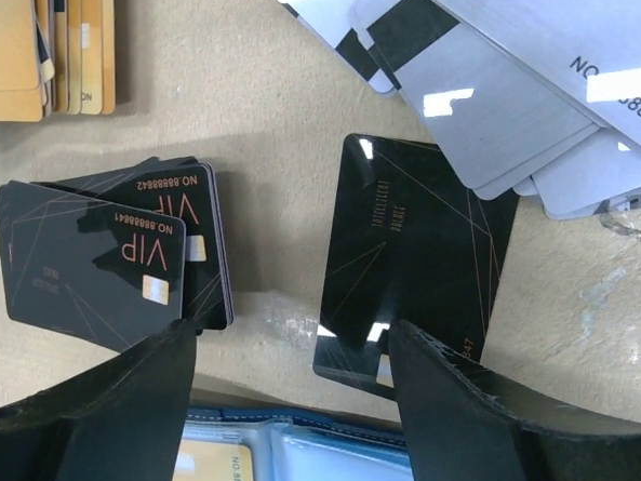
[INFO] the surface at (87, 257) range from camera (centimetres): 16.4
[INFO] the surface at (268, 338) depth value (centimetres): 17.5
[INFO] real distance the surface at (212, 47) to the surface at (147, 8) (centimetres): 3.2
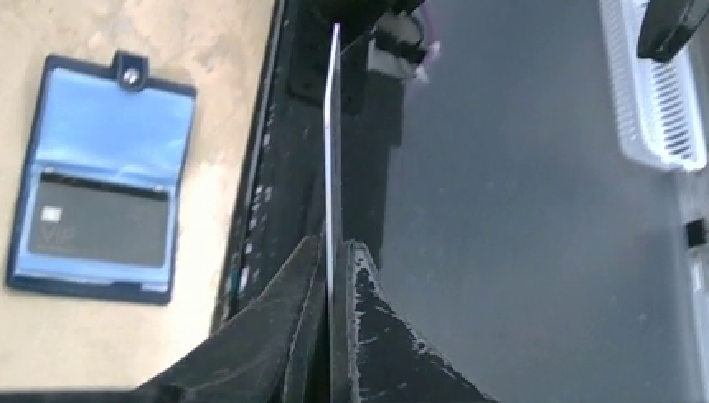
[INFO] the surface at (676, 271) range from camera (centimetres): 76.9
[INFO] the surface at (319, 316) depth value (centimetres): 10.5
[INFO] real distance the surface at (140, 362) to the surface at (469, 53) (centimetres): 43.1
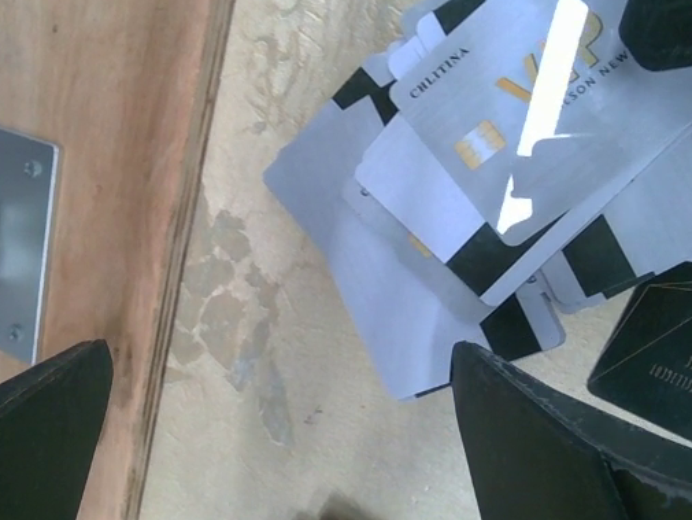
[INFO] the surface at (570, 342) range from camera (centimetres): 18.2
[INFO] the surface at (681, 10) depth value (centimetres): 10.8
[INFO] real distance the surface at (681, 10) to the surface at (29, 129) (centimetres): 23.1
